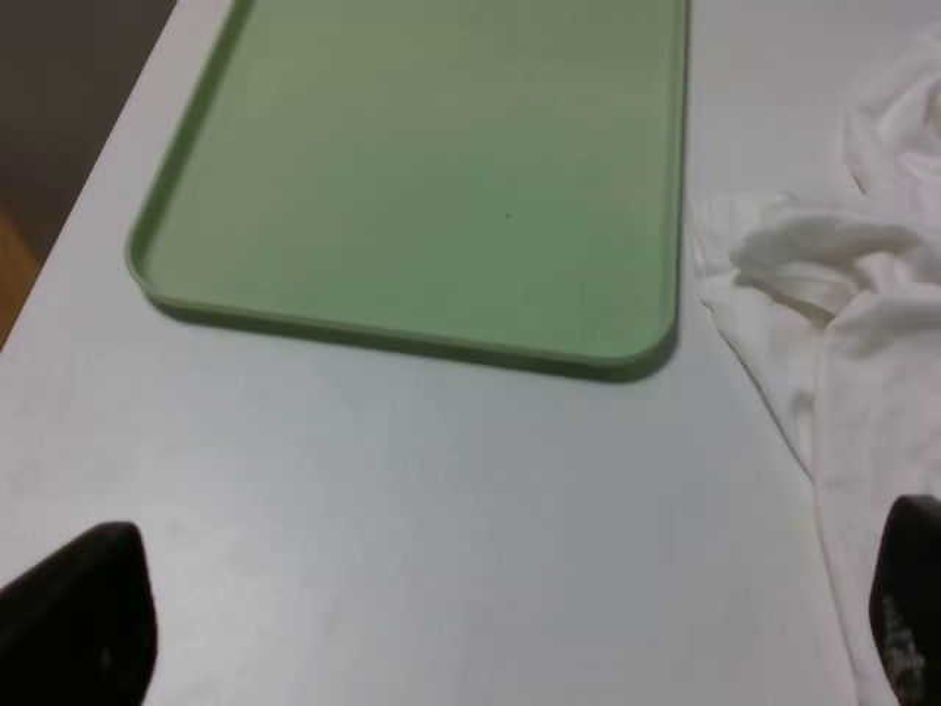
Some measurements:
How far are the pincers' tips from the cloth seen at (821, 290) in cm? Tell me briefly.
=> 33.7 cm from the fingertips.
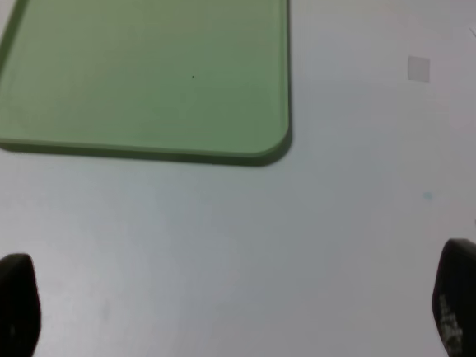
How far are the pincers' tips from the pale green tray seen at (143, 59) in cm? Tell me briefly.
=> 34.7 cm from the fingertips.
